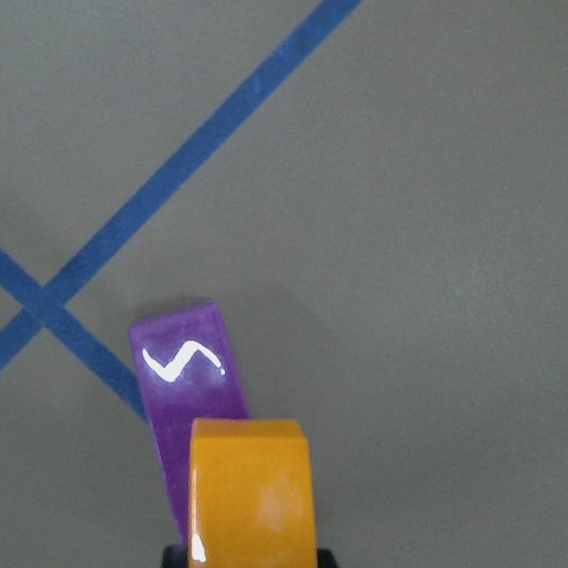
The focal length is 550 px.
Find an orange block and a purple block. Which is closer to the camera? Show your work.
Orange block: pixel (251, 485), depth ≈ 13.7 cm
Purple block: pixel (187, 375), depth ≈ 17.4 cm
Compare the depths: 13.7 < 17.4
Closer to the camera: orange block
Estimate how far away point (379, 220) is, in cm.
19.8
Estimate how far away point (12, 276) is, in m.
0.194
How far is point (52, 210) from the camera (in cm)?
19.4
